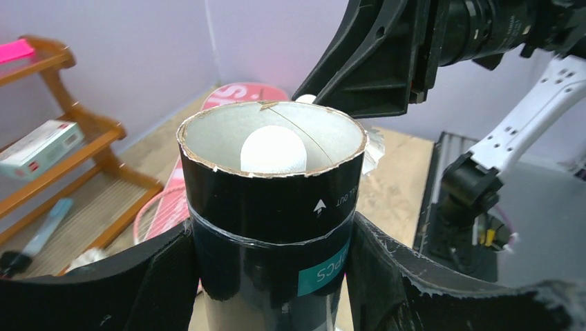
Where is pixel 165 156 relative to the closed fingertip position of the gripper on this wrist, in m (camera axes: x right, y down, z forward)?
(-0.317, -0.053, 0.580)

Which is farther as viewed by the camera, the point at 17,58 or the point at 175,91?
the point at 175,91

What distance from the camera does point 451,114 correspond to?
76.1 centimetres

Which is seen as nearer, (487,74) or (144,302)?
(144,302)

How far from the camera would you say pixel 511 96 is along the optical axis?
2.212 feet

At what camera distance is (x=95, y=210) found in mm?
600

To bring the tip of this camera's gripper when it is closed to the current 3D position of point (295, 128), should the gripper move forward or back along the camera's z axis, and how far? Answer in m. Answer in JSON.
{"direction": "back", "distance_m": 0.020}

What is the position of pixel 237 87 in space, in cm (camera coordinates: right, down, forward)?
(-18.8, -25.2, 92.8)

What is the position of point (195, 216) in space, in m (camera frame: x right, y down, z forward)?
(-0.035, 0.016, 0.101)

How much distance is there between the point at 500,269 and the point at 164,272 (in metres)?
0.58

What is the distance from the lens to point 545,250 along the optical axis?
53.1 cm

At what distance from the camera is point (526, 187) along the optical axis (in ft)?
2.12

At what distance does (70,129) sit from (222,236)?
0.55 meters

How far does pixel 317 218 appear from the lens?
9.3 cm

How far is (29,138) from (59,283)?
1.877 feet

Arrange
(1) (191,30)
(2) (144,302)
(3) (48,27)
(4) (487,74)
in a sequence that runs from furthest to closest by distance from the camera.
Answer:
1. (1) (191,30)
2. (4) (487,74)
3. (3) (48,27)
4. (2) (144,302)

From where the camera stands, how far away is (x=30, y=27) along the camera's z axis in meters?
0.51

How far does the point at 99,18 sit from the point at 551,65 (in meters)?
0.82

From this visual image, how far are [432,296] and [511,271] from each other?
57.0 centimetres

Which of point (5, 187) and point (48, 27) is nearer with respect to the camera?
point (5, 187)

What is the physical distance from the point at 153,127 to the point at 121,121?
0.09 meters

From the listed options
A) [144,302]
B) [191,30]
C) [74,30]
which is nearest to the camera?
[144,302]

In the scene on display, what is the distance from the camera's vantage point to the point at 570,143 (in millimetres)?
669

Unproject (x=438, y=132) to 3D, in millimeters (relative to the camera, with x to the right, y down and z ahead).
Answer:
(385, -97, 807)

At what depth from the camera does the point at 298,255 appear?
97 mm

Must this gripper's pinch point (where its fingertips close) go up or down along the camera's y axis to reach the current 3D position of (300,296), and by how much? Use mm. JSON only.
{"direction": "down", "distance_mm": 21}

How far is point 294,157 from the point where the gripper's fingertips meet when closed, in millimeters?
47
